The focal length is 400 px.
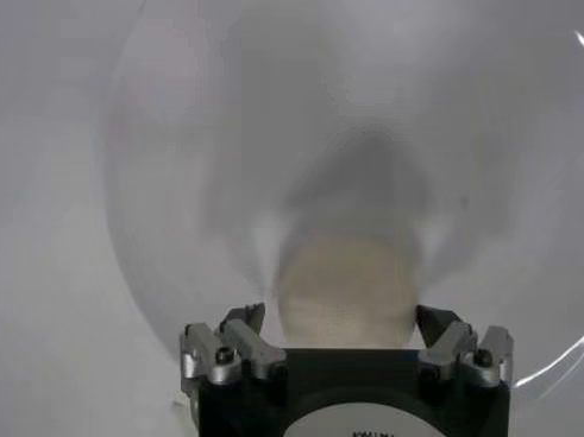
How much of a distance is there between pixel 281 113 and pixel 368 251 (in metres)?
0.098

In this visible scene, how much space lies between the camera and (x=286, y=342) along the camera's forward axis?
9.84 inches

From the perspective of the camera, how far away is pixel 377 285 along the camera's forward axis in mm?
234

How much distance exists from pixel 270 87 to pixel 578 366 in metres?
0.263

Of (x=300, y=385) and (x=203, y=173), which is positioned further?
(x=203, y=173)

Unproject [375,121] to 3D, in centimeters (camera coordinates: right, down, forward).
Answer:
(5.1, -5.9, 23.6)

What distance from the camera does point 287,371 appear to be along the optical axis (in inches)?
5.92

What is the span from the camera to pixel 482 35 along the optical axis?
0.228m

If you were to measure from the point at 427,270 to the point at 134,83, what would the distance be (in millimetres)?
201

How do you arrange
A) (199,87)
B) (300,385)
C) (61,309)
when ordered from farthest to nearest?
(61,309), (199,87), (300,385)

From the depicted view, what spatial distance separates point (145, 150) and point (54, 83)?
75 mm

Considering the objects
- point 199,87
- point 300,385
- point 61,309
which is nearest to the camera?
point 300,385

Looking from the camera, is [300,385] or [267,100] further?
[267,100]

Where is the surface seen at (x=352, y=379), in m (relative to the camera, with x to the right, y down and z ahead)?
(0.023, 0.060, 0.145)

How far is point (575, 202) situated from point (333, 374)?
0.191 metres

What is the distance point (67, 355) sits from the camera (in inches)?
10.00

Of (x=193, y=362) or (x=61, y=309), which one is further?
(x=61, y=309)

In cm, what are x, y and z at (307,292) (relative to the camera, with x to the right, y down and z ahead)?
(1.0, 4.5, 23.6)

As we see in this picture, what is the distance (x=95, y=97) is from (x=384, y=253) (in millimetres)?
198

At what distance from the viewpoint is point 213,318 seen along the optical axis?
0.799ft

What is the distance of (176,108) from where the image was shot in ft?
0.759

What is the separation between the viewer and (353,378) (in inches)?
5.74

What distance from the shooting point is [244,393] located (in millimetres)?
140
